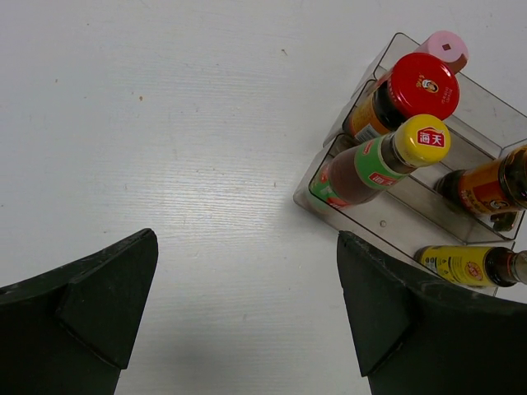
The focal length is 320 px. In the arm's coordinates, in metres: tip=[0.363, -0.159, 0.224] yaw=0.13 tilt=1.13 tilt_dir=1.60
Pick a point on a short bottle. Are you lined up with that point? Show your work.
Short bottle: pixel (372, 166)
Going straight down, the gripper lands at: (212, 261)
Gap right in the picture ≈ 0.106 m
Gap up in the picture ≈ 0.063 m
Picture right, in the arm's axes = (cos(yaw), sin(yaw)) = (cos(0.13), sin(0.13)) = (0.992, 0.130)
Picture up, in the arm's axes = (-sin(yaw), cos(yaw)) = (-0.130, 0.992)
Move = gap right × picture right + gap up × picture up = 0.106 × (0.992, 0.130) + 0.063 × (-0.130, 0.992) = (0.097, 0.076) m
Target = tip + move = (0.363, -0.159) + (0.097, 0.076) = (0.460, -0.083) m
Length of the move = √(0.097² + 0.076²) = 0.123 m
Lined up (within 0.02 m)? 0.123 ≥ 0.02, so no
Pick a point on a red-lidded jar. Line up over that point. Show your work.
Red-lidded jar: pixel (420, 85)
Going straight down, the gripper lands at: (212, 261)
Gap right in the picture ≈ 0.162 m
Gap up in the picture ≈ 0.142 m
Picture right, in the arm's axes = (cos(yaw), sin(yaw)) = (cos(0.13), sin(0.13)) = (0.992, 0.130)
Picture up, in the arm's axes = (-sin(yaw), cos(yaw)) = (-0.130, 0.992)
Move = gap right × picture right + gap up × picture up = 0.162 × (0.992, 0.130) + 0.142 × (-0.130, 0.992) = (0.142, 0.162) m
Target = tip + move = (0.363, -0.159) + (0.142, 0.162) = (0.505, 0.003) m
Length of the move = √(0.142² + 0.162²) = 0.215 m
Lined up already (within 0.02 m)? 0.215 ≥ 0.02, so no
